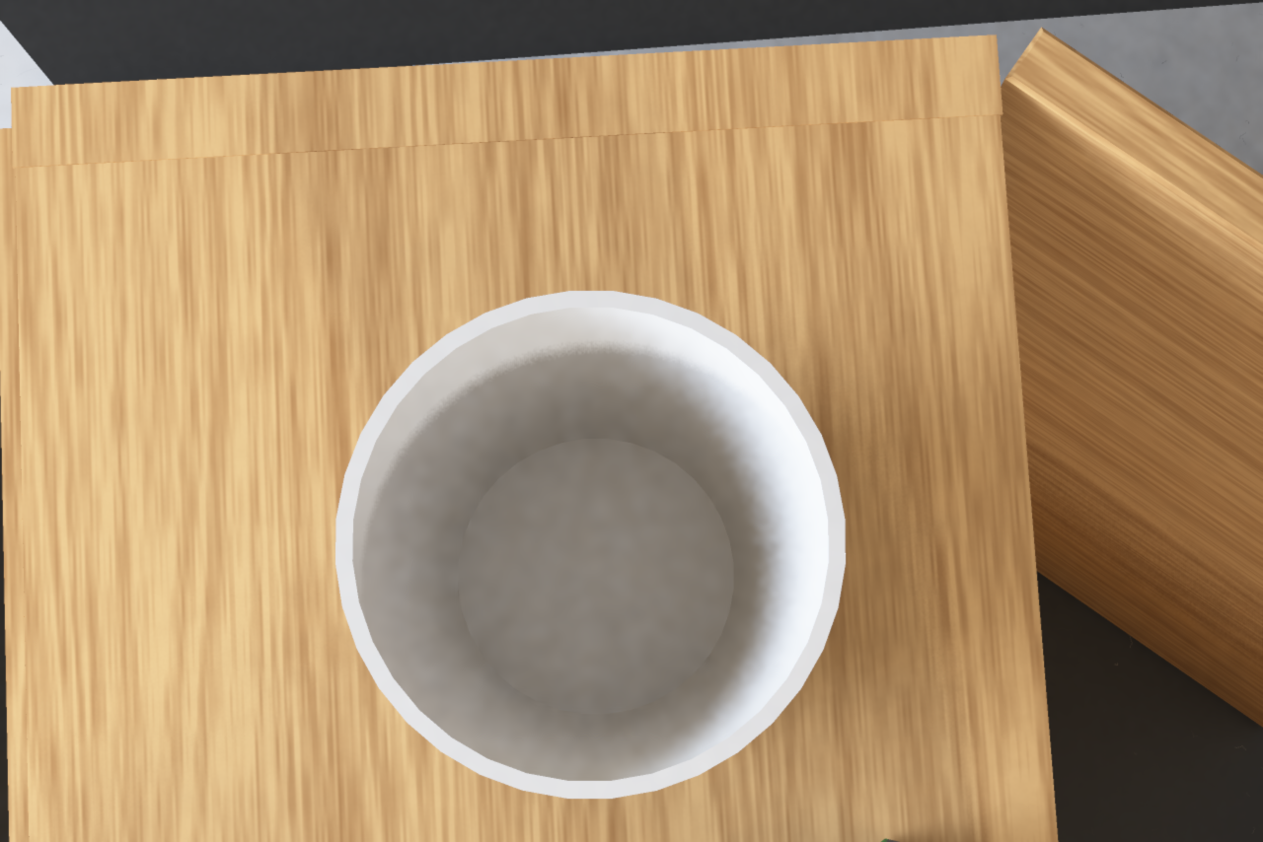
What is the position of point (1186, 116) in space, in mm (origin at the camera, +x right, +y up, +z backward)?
(393, 215, -1737)

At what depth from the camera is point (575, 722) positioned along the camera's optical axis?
486 mm

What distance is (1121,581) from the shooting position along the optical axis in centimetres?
92.3

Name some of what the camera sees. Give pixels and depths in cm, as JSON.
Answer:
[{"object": "cup", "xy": [590, 544], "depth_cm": 50.3}]

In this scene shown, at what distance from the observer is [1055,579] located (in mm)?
1006

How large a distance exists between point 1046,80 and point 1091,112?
12 millimetres

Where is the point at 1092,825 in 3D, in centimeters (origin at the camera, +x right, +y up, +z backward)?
(18.9, -16.6, -100.3)

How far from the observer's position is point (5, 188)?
0.518 meters

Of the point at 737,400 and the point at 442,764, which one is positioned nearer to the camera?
the point at 737,400

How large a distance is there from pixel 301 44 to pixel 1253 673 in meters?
0.949

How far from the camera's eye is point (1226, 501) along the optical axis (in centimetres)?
72.0

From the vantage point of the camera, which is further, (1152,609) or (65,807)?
(1152,609)

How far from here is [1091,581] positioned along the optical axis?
960 mm

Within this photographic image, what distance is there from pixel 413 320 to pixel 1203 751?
0.589m

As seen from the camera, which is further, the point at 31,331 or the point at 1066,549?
the point at 1066,549

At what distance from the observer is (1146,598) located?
924 mm

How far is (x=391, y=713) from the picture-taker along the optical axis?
50.2 cm

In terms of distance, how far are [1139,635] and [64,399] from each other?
1.945 ft
